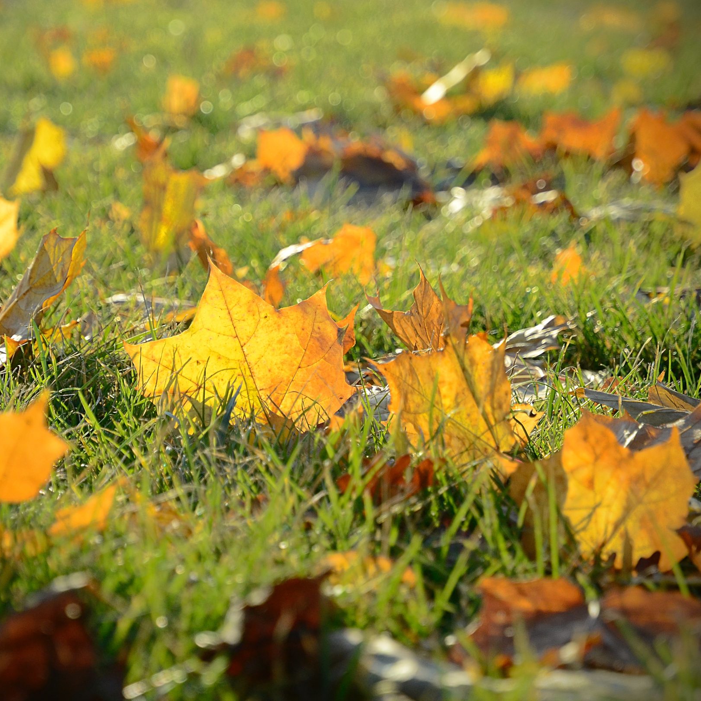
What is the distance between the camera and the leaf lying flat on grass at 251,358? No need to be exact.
approx. 51 cm

